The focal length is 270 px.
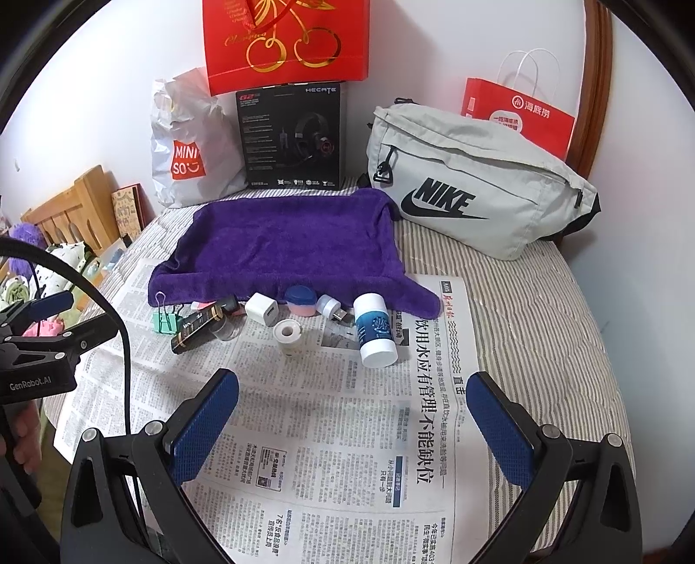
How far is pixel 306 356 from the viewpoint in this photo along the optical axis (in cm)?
27.7

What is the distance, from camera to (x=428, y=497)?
0.583 feet

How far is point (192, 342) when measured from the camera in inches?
11.04

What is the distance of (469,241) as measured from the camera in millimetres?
403

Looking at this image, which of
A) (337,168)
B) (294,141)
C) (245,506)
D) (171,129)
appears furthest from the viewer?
(337,168)

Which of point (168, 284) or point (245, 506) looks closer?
point (245, 506)

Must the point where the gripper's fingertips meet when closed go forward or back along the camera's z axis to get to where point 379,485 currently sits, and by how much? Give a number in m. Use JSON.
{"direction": "forward", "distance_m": 0.059}

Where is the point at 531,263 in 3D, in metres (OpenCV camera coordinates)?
(0.317, -0.057, 0.400)

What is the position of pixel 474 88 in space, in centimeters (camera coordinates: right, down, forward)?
(23.0, -39.3, 35.6)

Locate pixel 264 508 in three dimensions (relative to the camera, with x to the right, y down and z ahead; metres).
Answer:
(-0.077, 0.184, 0.167)

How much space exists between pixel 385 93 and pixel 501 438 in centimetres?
60.1

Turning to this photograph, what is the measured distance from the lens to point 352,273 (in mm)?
358

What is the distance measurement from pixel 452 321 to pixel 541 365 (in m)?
0.135

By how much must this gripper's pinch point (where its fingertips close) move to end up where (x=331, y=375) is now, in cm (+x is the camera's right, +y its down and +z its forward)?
(-2.3, 4.5, 13.4)

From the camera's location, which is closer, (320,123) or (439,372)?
(439,372)

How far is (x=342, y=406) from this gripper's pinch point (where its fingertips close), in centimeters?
12.8

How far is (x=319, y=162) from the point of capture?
49.0 cm

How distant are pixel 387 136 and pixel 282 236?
0.245 metres

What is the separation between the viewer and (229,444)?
20.4 centimetres

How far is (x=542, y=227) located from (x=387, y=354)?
0.318 meters

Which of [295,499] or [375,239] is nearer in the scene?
[295,499]

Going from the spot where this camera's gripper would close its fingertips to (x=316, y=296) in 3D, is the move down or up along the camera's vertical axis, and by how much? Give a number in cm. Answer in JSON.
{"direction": "up", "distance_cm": 3.5}

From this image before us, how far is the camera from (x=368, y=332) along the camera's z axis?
263 millimetres

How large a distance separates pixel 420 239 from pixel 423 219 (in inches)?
1.40

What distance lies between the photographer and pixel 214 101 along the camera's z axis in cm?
37.4

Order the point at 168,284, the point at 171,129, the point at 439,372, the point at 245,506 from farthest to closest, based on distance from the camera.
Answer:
the point at 171,129 > the point at 168,284 > the point at 439,372 > the point at 245,506

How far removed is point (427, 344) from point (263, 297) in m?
0.194
